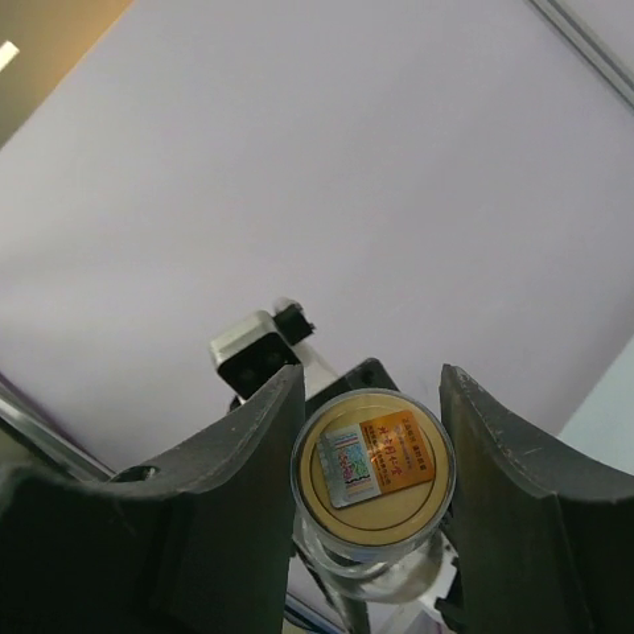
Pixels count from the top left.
Operator: Find the depth of the lid.
(A) 35 cm (B) 20 cm (C) 11 cm
Robot: C
Operator: The lid: how wide?
(A) 3 cm (B) 5 cm (C) 2 cm
Robot: A
